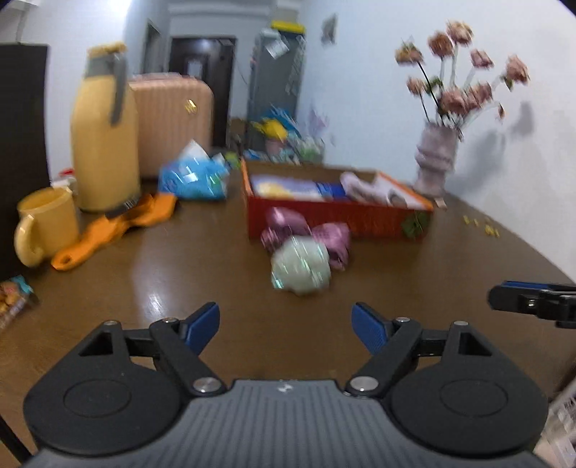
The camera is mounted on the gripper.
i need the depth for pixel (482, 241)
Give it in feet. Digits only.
1.7

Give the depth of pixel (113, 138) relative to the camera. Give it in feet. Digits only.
1.2

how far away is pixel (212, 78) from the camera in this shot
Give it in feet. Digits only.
12.5

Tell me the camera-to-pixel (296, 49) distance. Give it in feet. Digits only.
8.2

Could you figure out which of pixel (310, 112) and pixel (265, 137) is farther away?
pixel (265, 137)

